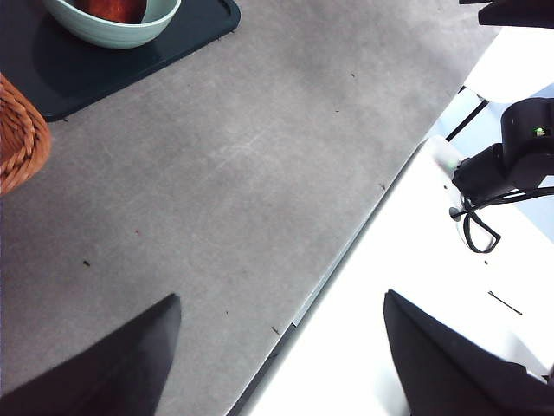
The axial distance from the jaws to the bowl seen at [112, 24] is 23.8 centimetres.
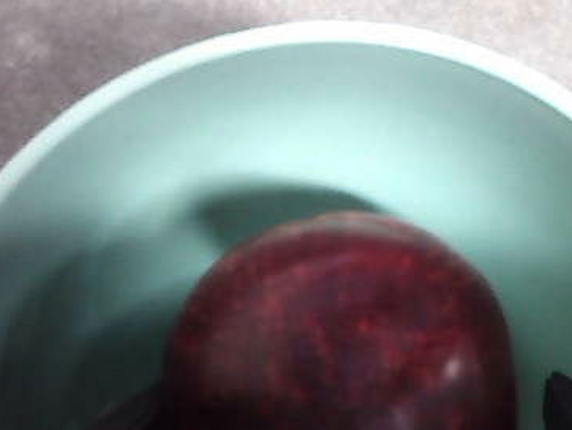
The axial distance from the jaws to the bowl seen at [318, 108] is 2.7 centimetres.
